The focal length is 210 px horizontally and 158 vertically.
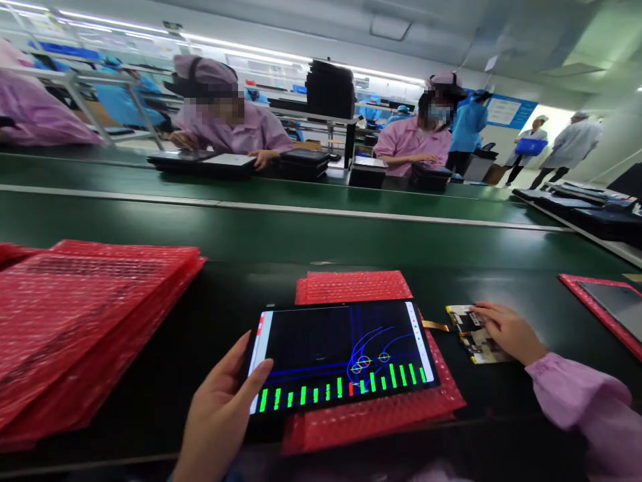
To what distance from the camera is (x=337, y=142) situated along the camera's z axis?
393.2 cm

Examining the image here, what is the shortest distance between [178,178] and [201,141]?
479 mm

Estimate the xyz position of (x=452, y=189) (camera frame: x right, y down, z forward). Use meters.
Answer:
(2.335, -1.227, 3.345)

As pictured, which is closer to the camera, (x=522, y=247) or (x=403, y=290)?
(x=403, y=290)

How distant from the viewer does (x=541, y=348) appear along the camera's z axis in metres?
0.252

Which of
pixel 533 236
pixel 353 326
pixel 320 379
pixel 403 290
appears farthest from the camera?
pixel 533 236

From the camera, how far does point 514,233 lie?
2.478 ft

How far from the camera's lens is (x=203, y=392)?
26.2 cm

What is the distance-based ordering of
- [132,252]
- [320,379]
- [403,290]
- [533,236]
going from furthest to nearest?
[533,236], [132,252], [403,290], [320,379]

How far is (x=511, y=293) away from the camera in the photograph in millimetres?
912

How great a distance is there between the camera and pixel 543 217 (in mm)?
816

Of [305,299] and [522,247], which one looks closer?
[305,299]

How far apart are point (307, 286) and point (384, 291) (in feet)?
0.469

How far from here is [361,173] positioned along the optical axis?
1.003m

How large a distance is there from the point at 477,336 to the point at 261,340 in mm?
348

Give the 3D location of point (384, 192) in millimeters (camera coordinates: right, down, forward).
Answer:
(315, -321, 1011)

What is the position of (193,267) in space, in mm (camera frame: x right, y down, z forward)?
(-212, 62, 451)

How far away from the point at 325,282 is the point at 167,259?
0.256m

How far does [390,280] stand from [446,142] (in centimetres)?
142.8

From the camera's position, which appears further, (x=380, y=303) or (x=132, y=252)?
(x=132, y=252)

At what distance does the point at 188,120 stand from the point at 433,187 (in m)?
1.156

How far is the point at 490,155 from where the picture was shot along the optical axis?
3434 mm

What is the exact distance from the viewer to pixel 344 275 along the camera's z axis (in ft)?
1.407
